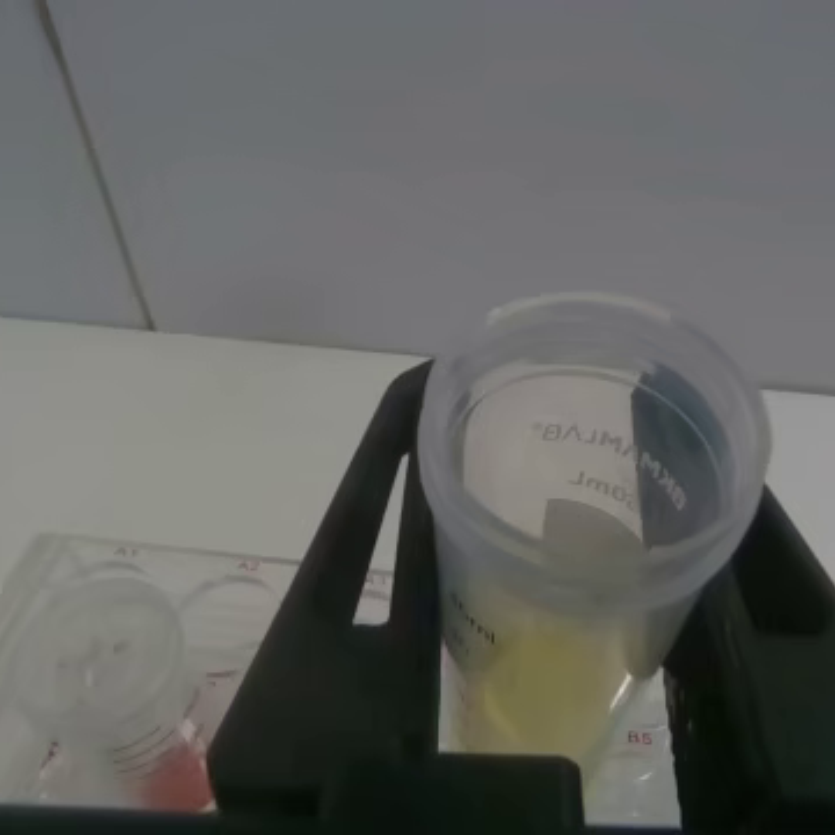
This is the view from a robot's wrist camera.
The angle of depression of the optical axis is 45 degrees.
